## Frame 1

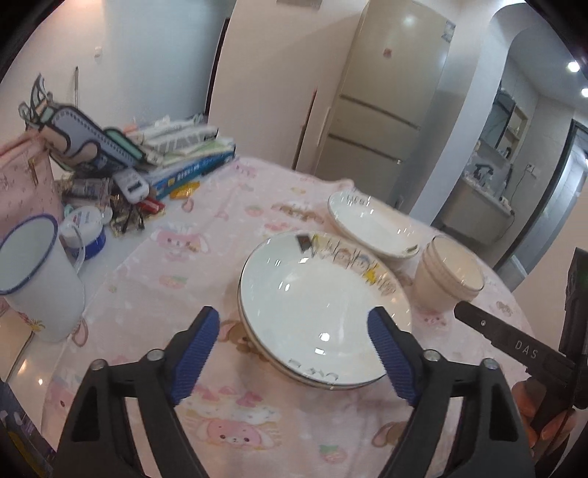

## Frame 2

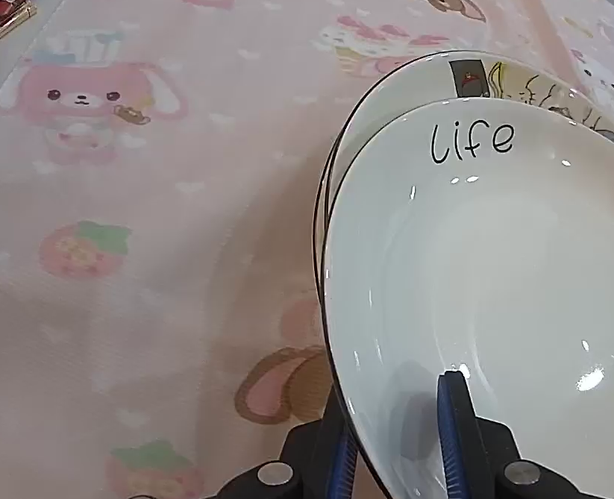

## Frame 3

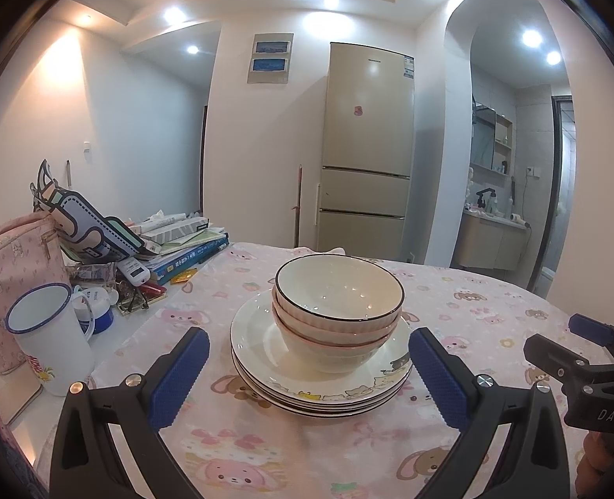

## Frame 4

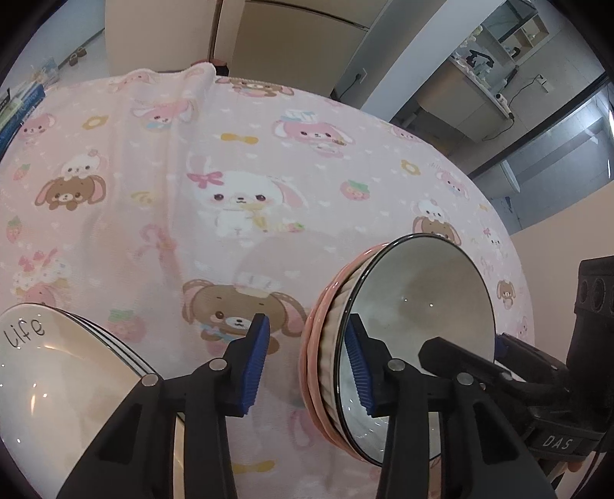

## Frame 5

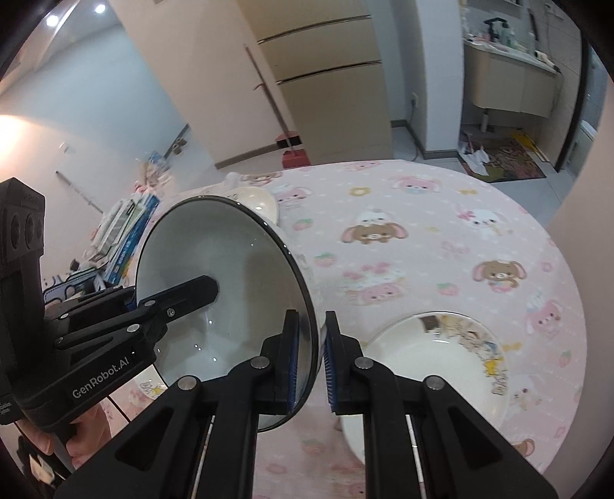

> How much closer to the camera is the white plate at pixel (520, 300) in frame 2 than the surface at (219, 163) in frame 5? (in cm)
177.1 cm.
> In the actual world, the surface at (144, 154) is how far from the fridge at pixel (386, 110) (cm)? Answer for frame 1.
Approximately 120.0 cm.
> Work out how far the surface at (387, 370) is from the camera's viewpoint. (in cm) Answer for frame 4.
Approximately 7.2 cm.
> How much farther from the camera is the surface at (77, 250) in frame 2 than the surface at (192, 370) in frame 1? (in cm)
7.9 cm.
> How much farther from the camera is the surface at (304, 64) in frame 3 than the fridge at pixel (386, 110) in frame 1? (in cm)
46.2 cm.
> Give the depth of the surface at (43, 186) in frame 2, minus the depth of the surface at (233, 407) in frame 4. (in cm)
9.6 cm.
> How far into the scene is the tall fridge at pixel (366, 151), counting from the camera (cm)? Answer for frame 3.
Approximately 124.2 cm.
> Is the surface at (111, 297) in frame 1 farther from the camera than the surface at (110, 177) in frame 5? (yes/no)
No.
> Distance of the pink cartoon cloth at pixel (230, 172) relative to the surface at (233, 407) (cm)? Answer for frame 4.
Approximately 16.9 cm.
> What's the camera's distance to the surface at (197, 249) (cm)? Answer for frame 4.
Approximately 14.5 cm.
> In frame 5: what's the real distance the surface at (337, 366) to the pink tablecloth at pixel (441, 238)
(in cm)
Approximately 30.3 cm.
